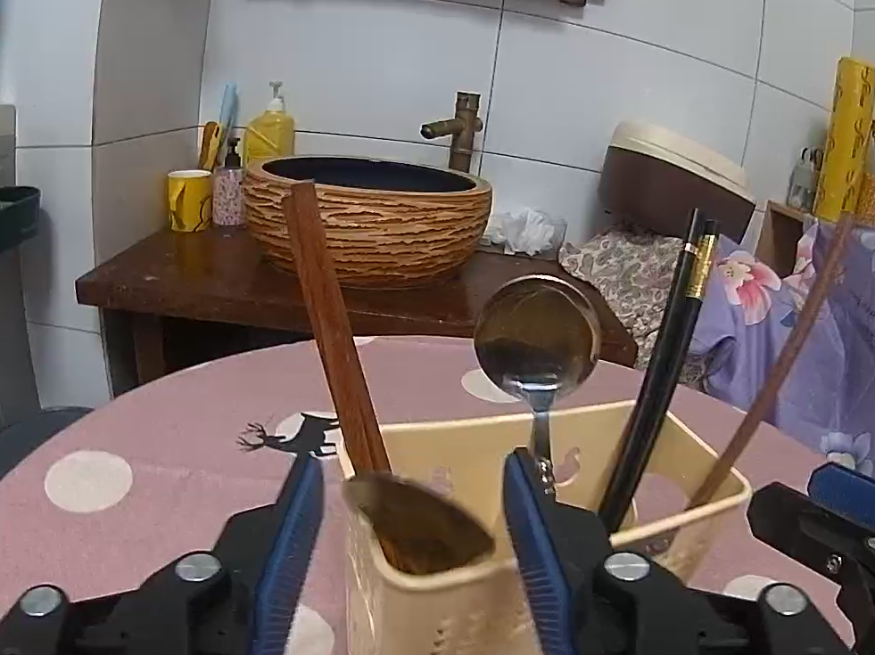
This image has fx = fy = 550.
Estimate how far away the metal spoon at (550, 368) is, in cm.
19.4
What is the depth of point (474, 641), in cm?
15.0
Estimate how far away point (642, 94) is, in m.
0.990
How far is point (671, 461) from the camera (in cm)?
20.9
